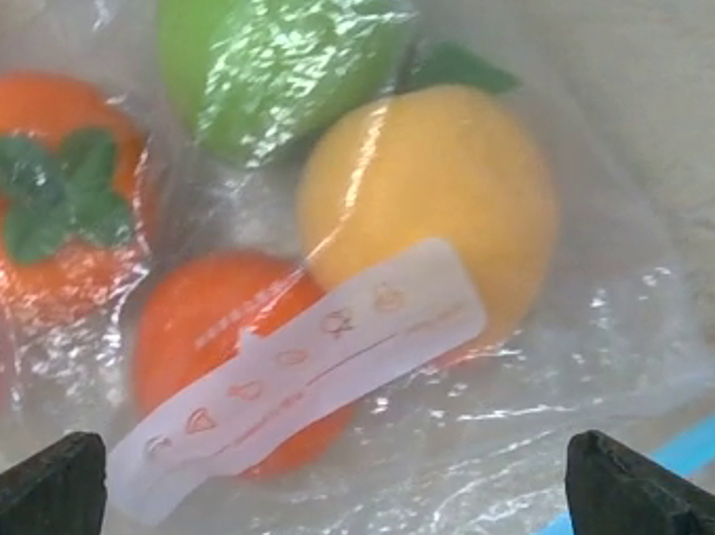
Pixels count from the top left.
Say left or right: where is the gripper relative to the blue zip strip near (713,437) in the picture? Left.
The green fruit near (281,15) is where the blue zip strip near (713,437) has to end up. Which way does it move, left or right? Left.
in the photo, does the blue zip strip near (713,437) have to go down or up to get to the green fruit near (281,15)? Up.
